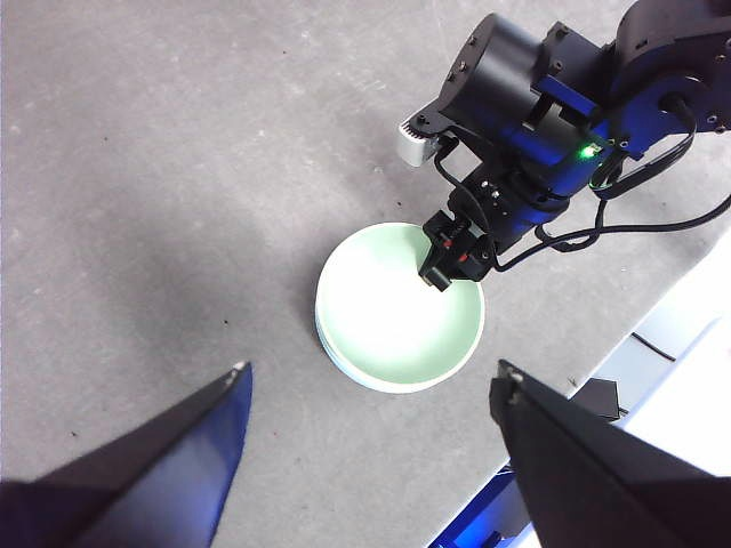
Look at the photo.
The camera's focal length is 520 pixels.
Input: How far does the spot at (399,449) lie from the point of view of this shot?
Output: ~44.7 centimeters
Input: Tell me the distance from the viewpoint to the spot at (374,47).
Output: ~65.6 centimeters
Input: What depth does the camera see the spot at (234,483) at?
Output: ~41.8 centimeters
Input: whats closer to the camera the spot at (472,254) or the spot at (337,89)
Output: the spot at (472,254)
